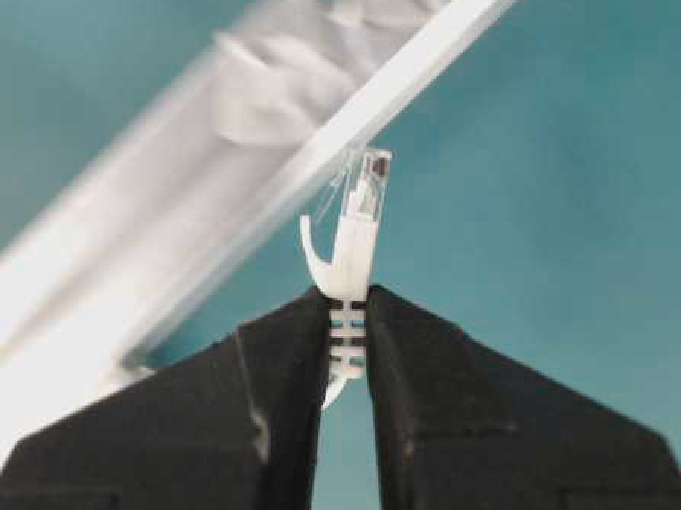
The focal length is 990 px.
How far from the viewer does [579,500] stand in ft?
0.256

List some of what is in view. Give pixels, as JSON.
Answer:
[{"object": "cable", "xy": [354, 233]}]

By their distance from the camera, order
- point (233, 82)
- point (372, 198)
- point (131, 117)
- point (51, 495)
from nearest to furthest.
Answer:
point (51, 495), point (372, 198), point (233, 82), point (131, 117)

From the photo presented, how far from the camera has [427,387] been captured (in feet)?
0.328

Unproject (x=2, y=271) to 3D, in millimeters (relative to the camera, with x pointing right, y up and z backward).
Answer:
(-68, -3, -199)

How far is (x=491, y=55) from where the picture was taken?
0.719 ft

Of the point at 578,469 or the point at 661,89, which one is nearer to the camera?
the point at 578,469

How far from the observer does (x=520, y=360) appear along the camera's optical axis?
21.8 cm

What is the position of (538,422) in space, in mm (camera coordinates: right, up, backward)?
(18, -16, -91)

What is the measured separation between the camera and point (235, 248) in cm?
20.8

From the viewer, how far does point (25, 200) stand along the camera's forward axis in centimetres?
22.8

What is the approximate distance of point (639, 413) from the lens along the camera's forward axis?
0.215 metres

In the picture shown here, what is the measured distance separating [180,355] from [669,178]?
0.379 feet

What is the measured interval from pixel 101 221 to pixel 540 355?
3.86 inches

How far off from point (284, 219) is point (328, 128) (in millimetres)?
32

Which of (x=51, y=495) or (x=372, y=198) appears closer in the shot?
(x=51, y=495)

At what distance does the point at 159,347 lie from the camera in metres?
0.223

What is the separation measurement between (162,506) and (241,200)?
126mm
